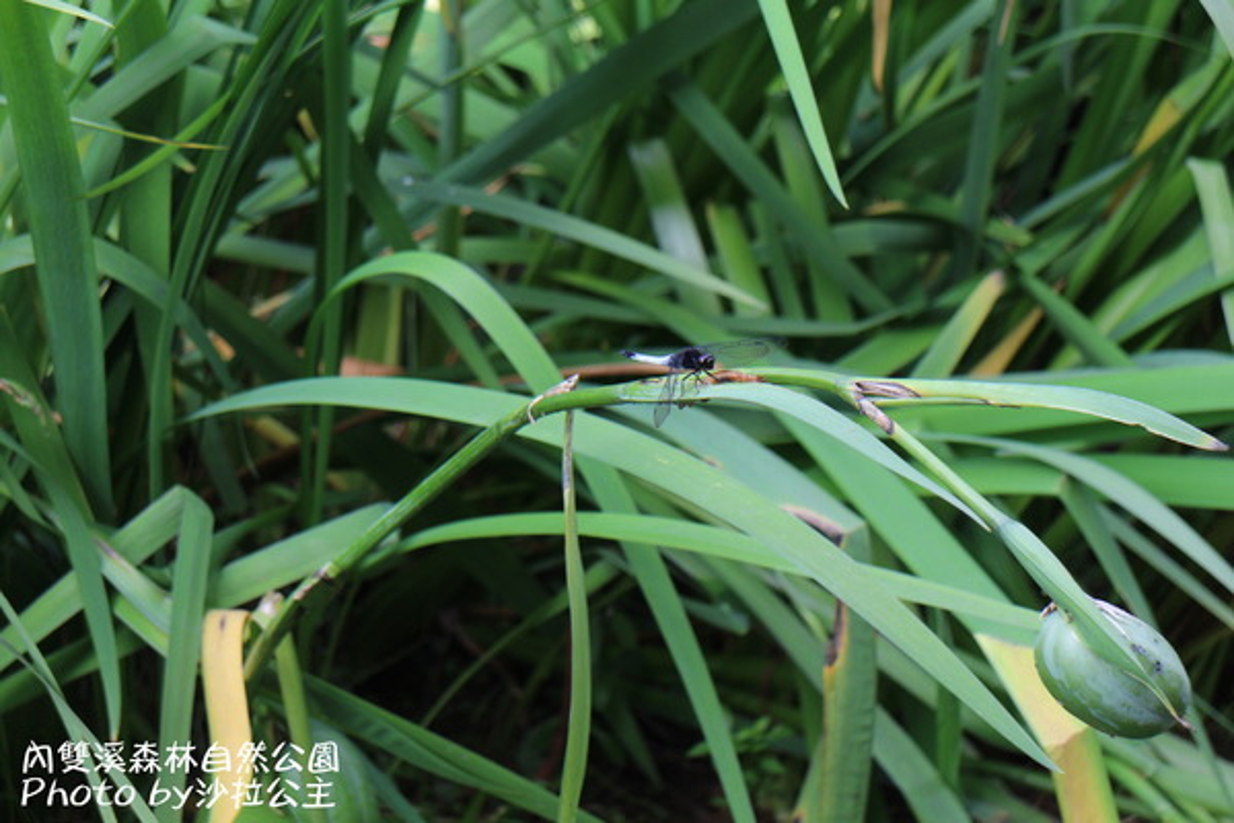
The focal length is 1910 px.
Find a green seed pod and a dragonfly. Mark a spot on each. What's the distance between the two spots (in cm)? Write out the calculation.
Green seed pod: at (1109, 680), depth ≈ 57.2 cm
Dragonfly: at (698, 367), depth ≈ 74.6 cm
Offset in the image plane ≈ 15.2 cm
Depth offset = 74.6 - 57.2 = 17.4 cm
Straight-line distance = √(offset in the image plane² + depth offset²) = √(15.2² + 17.4²) = 23.1 cm
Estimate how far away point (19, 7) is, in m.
0.829
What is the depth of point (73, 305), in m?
0.911
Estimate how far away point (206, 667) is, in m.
0.846
